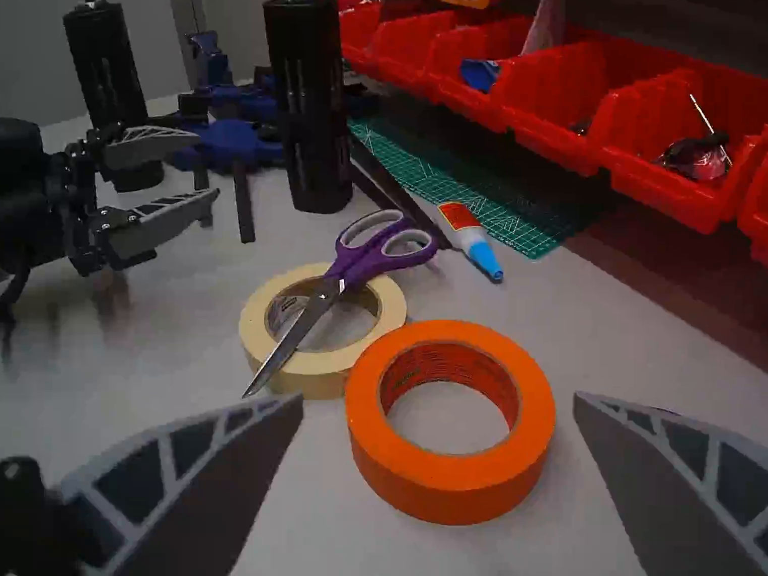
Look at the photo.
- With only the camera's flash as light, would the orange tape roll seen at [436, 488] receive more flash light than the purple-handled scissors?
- yes
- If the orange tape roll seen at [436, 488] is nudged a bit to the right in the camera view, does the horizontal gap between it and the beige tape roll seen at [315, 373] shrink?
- no
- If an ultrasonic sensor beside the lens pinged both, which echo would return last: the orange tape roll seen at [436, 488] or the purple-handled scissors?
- the purple-handled scissors
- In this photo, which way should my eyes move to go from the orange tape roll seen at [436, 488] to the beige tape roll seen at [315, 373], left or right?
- left
